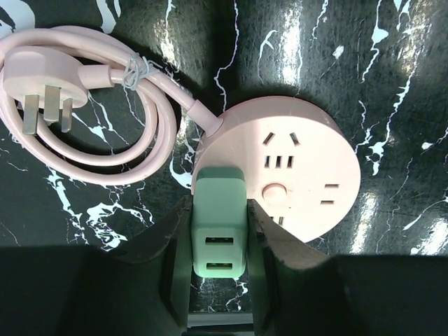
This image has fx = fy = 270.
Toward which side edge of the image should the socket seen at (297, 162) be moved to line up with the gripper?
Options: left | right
left
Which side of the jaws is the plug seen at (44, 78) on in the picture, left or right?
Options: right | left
left
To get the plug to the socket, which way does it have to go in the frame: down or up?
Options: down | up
down
